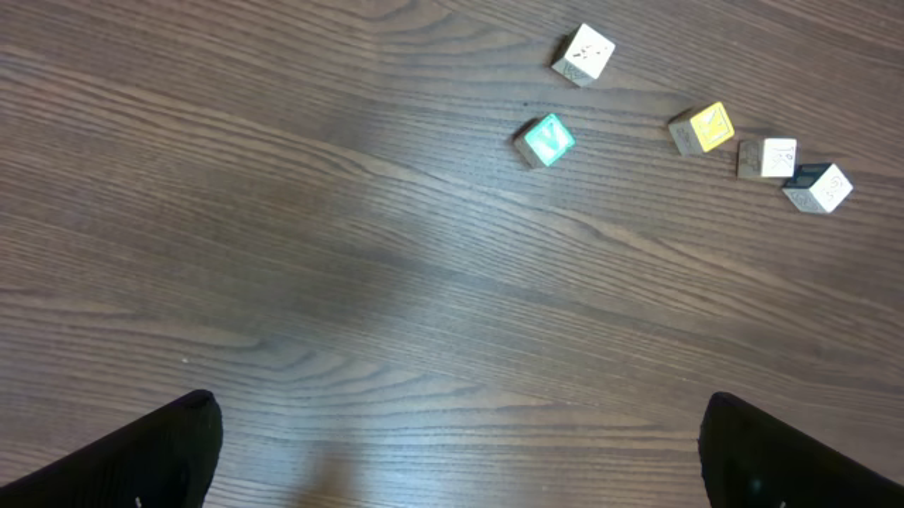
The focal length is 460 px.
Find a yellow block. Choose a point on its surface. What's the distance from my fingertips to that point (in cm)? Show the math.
Where the fingertips would meet: at (449, 417), depth ≈ 9.5 cm
Yellow block: at (711, 122), depth ≈ 35.7 cm
Forward = object depth − fingertip depth = 35.7 − 9.5 = 26.2 cm
Right of the fingertips ≈ 20.3 cm
Down from the fingertips ≈ -13.8 cm
Total distance = √(forward² + right² + down²) = √(26.2² + 20.3² + (-13.8)²) = 35.9 cm
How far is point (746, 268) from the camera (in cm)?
41.4
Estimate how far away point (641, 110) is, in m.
0.380
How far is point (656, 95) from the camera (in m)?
0.380
